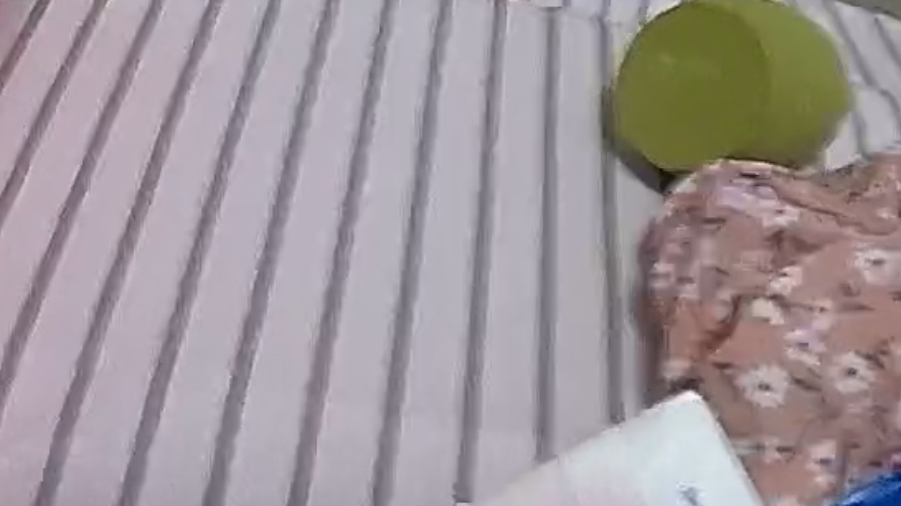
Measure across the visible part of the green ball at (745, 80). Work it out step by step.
Actual size ≈ 4.7 cm
Opposite edges: (609, 91), (847, 73)
Size in pixels = √((847 - 609)² + (91 - 73)²) = 239 px
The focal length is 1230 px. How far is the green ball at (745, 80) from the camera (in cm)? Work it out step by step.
Distance from the camera = focal length · actual size / size in pixels = 1230 · 4.7 / 239 = 24.2 cm
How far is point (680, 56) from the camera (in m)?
0.230
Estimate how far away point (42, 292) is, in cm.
18.2
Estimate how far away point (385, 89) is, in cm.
24.0
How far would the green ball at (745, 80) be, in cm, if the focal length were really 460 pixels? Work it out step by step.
Distance from the camera = focal length · actual size / size in pixels = 460 · 4.7 / 239 = 9.0 cm
